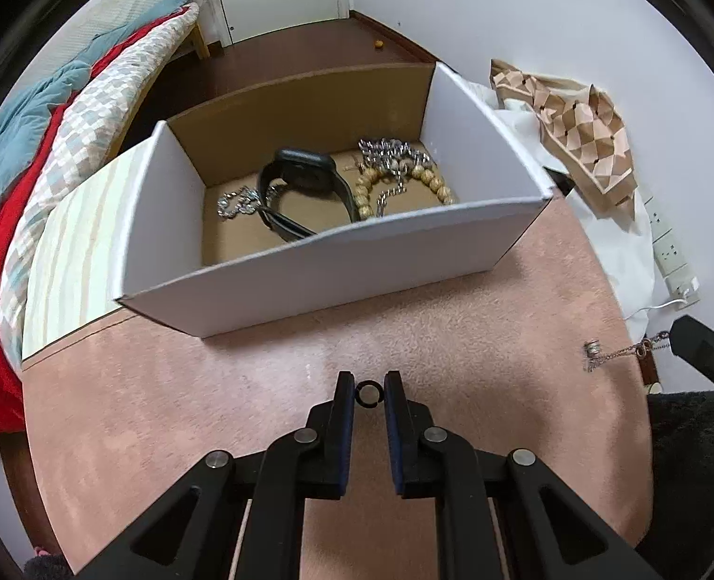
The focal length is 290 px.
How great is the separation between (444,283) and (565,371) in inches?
3.72

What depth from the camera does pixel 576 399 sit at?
12.8 cm

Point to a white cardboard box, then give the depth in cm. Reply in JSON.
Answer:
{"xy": [318, 272], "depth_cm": 10.9}

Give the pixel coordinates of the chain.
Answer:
(614, 352)

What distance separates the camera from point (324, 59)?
108.4 cm

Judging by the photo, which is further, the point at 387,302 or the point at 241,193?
the point at 241,193

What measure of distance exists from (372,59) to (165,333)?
4.853 feet

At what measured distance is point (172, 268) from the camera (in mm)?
129

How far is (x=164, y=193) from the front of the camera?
12.7 cm

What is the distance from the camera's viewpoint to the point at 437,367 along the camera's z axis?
0.461 ft

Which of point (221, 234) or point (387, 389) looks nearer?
point (387, 389)

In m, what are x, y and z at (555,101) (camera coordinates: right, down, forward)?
(0.507, -0.502, 0.496)

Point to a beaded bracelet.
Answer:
(426, 178)

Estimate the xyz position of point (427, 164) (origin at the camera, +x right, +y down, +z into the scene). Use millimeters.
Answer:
(48, -88, 184)

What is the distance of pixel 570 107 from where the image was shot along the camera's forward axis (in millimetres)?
435

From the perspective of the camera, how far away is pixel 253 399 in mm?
136

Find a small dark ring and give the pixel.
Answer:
(368, 394)

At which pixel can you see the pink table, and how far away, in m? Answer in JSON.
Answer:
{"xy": [177, 399], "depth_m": 0.136}

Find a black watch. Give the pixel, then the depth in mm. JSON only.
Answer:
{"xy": [304, 173], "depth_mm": 161}

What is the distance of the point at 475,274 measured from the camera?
159 millimetres

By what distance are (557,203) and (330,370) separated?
8.19 inches

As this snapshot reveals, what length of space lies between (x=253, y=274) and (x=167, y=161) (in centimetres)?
10.8

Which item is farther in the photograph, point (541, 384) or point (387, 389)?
point (541, 384)
